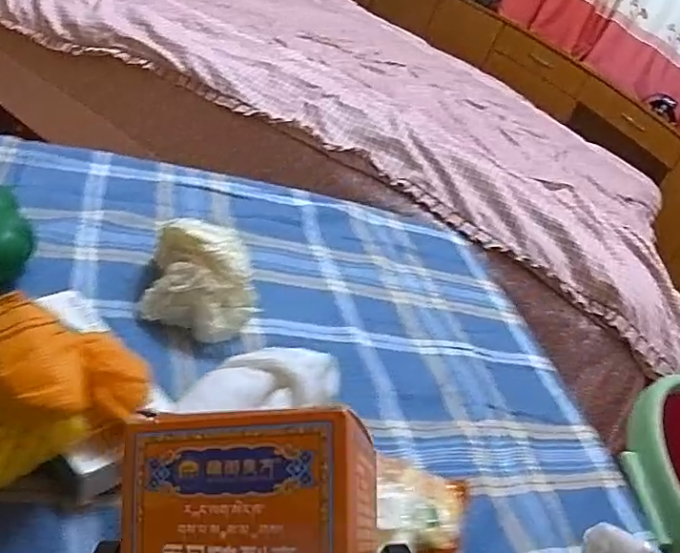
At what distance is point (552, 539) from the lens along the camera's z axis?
0.267 meters

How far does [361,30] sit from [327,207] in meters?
1.649

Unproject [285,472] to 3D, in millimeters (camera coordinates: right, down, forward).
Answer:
(-9, 33, 94)

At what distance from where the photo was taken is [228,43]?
3.590 feet

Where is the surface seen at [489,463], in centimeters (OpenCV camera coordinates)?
(8.2, 9.6, 29.3)

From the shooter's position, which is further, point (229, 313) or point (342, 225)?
point (342, 225)

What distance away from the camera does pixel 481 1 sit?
9.947 feet

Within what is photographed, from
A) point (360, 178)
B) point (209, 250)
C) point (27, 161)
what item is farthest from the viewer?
point (360, 178)

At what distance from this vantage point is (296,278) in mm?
359

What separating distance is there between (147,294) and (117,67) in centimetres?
93.6

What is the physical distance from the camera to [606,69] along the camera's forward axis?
2963 mm

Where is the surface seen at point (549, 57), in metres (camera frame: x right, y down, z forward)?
(1.135, -1.216, 2.878)

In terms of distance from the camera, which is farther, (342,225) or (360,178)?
(360,178)

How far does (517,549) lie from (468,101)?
4.573 ft

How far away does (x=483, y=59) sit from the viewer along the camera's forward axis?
9.940 ft

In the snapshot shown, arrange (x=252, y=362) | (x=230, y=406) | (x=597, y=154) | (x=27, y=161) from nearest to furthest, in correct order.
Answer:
(x=230, y=406)
(x=252, y=362)
(x=27, y=161)
(x=597, y=154)

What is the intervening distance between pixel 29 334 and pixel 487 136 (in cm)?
122.4

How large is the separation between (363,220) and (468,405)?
192 mm

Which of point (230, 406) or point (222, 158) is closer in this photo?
point (230, 406)

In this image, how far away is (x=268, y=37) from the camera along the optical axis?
131.7cm

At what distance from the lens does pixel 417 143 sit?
944 millimetres

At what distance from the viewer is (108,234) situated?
1.053ft

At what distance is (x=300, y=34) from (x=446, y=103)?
1.393ft
